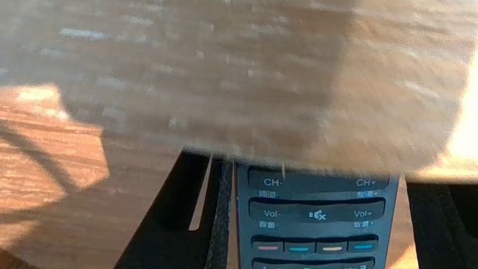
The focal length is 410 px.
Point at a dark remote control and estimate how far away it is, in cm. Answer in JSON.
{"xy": [336, 260], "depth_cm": 12.9}
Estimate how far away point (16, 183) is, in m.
0.168
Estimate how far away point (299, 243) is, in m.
0.126
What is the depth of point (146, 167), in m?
0.168
